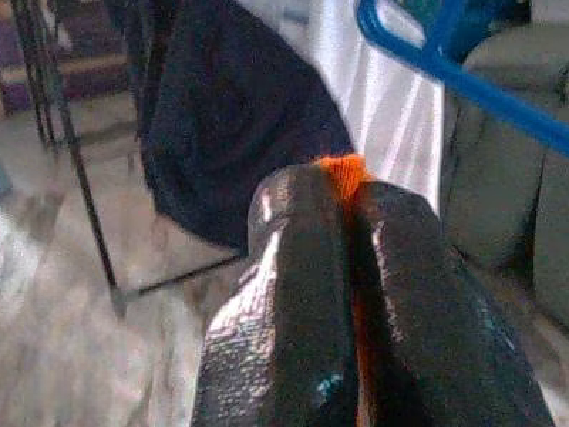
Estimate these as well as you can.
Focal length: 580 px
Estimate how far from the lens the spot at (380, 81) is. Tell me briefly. The depth is 73.8 cm.
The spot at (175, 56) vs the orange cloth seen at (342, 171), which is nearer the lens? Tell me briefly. Looks like the orange cloth seen at (342, 171).
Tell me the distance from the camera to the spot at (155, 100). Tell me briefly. I'd estimate 71.5 cm.
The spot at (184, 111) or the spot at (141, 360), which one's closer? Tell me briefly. The spot at (184, 111) is the nearer one.
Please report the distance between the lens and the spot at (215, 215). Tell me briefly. Its depth is about 75.9 cm.
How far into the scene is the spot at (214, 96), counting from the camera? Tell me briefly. About 65.8 cm from the camera.
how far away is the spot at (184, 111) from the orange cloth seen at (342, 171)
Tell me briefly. roughly 61.1 cm
